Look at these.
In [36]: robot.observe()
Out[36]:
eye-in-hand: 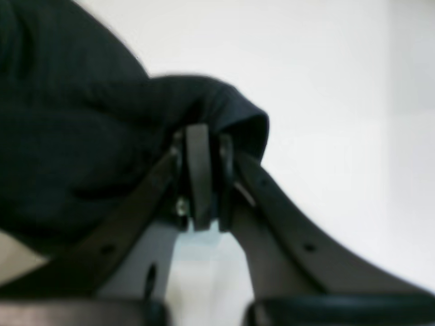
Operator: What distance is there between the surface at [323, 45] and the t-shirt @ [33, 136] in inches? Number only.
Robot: 10.8
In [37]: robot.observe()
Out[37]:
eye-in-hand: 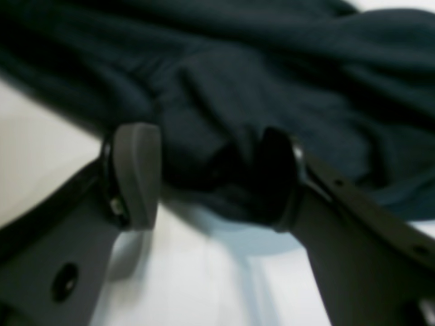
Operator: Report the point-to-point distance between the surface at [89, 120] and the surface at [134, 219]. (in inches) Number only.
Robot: 2.9
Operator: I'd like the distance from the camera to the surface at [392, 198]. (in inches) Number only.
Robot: 5.3
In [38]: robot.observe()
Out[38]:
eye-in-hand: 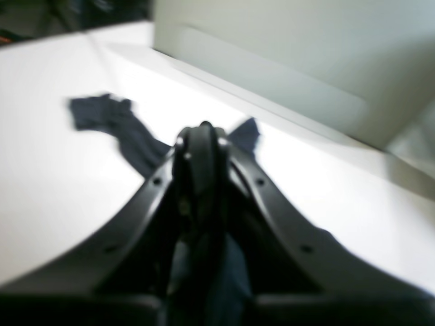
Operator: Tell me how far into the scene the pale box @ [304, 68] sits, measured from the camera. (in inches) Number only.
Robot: 25.6
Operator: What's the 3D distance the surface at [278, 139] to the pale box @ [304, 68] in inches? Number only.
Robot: 8.8
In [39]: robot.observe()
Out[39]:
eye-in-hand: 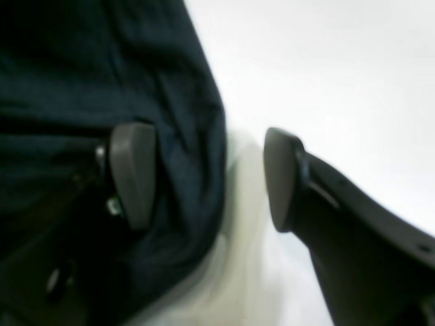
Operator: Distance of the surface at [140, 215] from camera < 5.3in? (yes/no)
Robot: yes
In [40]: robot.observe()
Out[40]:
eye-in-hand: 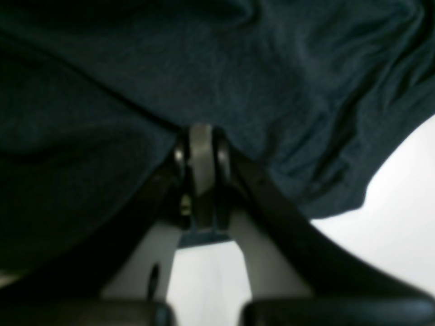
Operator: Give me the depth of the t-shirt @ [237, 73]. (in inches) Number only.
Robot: 6.5
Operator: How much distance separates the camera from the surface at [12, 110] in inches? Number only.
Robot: 5.1
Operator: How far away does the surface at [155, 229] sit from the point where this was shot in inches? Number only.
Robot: 2.6
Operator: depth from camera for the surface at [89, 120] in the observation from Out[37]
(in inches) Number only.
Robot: 5.2
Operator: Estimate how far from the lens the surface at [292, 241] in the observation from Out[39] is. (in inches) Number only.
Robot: 4.7
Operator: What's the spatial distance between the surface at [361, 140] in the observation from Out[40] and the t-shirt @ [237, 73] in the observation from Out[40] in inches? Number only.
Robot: 3.9
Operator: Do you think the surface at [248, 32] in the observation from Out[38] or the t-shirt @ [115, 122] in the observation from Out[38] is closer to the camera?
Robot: t-shirt @ [115, 122] in the observation from Out[38]
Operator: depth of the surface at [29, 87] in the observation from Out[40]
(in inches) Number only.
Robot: 5.2
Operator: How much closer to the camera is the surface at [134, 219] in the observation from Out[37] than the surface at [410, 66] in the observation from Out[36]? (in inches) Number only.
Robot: 5.8
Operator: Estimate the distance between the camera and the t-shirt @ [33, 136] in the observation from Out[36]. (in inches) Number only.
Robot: 7.7
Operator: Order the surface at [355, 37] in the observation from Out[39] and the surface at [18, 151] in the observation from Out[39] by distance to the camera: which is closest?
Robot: surface at [18, 151] in the observation from Out[39]
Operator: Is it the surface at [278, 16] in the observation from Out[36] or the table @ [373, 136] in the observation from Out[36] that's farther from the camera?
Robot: surface at [278, 16] in the observation from Out[36]
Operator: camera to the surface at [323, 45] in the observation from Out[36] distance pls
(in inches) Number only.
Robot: 9.7
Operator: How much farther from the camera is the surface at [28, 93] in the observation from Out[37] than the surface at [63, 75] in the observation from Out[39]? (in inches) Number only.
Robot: 1.2
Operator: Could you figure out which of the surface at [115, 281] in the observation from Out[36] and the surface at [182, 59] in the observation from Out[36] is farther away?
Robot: surface at [182, 59] in the observation from Out[36]
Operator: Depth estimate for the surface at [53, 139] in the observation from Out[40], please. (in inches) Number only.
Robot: 5.3
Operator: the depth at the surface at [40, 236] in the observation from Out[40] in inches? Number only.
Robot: 5.2
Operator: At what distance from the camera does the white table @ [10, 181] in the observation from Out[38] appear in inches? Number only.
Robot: 12.6
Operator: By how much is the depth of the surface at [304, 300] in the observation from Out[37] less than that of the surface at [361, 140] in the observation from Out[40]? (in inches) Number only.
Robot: 2.0
